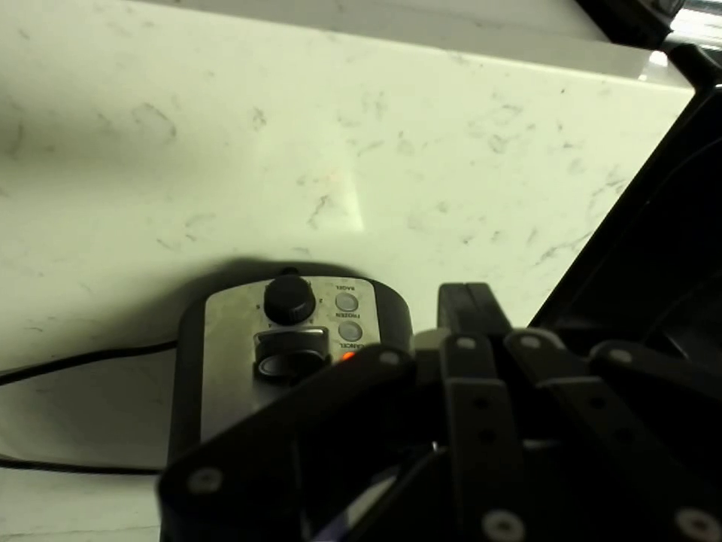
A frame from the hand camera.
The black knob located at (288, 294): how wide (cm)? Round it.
3 centimeters, roughly.
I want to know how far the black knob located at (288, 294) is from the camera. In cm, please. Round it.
31 centimeters or so.
